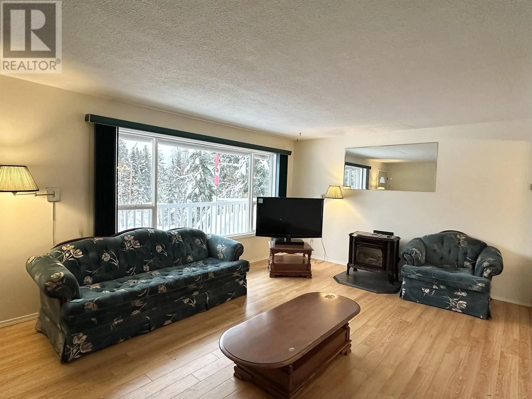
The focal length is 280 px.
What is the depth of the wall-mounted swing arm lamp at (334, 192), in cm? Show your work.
Endpoints: (324, 195), (343, 195)
Actual size ≈ 34.0 cm
Size in the image = 343 - 324 = 19 px
Depth = focal length · actual size / size in the image = 280 · 34.0 / 19 = 501.1 cm
